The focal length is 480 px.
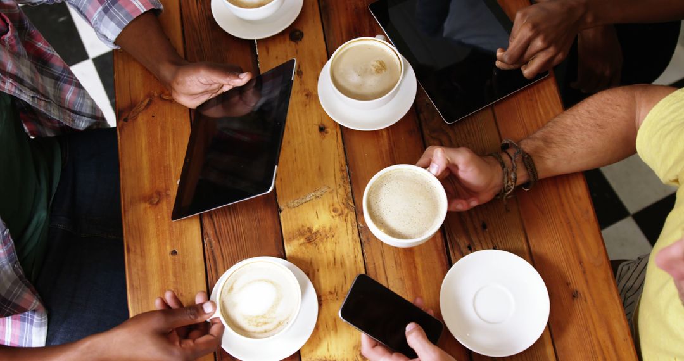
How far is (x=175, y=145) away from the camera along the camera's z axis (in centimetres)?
105

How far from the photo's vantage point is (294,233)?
987 mm

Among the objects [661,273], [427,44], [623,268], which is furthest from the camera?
[623,268]

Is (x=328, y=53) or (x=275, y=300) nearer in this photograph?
(x=275, y=300)

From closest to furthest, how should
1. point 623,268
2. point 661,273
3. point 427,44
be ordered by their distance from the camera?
point 661,273 < point 427,44 < point 623,268

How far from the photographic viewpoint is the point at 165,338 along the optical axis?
35.1 inches

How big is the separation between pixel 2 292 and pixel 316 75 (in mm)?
837

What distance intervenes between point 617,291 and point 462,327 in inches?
12.4

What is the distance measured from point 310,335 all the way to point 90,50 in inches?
75.9

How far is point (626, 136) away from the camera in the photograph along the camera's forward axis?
3.32 ft

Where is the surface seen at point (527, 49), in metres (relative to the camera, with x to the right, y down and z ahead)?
(0.40, -0.29, 1.03)

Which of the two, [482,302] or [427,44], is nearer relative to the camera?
[482,302]

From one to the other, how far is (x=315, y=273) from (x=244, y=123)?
337 millimetres

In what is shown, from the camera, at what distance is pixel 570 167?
0.99m

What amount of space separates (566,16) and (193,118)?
0.86m

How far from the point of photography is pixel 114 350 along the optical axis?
0.91 m

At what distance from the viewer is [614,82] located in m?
1.41

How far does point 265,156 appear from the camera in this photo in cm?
91

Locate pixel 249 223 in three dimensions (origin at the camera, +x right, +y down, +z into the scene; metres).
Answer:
(-0.20, 0.09, 1.00)

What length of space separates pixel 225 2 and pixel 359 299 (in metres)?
0.71

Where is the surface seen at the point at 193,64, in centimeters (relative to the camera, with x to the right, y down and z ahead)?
(-33, -26, 106)

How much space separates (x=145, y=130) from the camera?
107cm

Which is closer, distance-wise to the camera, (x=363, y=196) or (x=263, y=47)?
(x=363, y=196)
